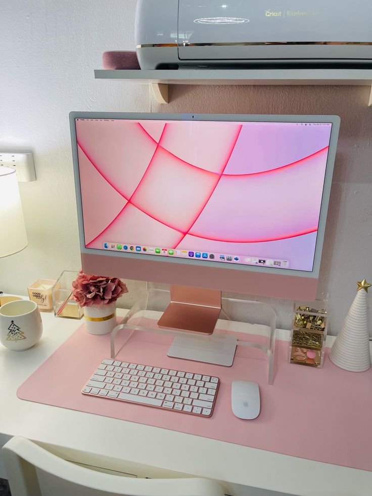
Would a 1.4 ft slot accommodate the imac computer at (203, 205) widthwise?
=> no
How long is the white wireless keyboard at (154, 387) in reality (feet)? Number only.
=> 0.9
How long would the keyboard key at (140, 399) be if I held it up to a ruler (feet)? Number only.
=> 0.3
